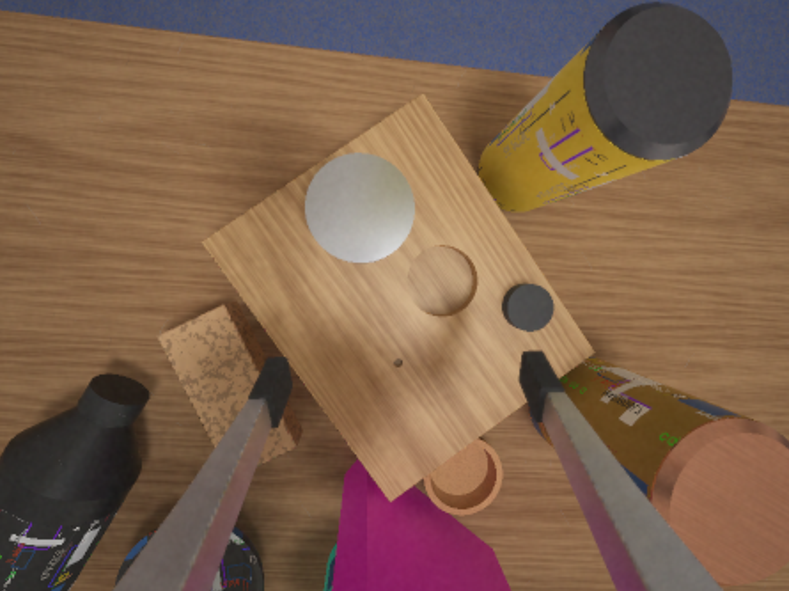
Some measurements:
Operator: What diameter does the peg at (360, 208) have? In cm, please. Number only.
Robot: 5.0
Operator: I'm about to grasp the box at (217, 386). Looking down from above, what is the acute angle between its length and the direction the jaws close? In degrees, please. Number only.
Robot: 66
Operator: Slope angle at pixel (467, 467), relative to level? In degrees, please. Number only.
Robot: 0
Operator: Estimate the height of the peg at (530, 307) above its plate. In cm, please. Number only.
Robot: 0.9
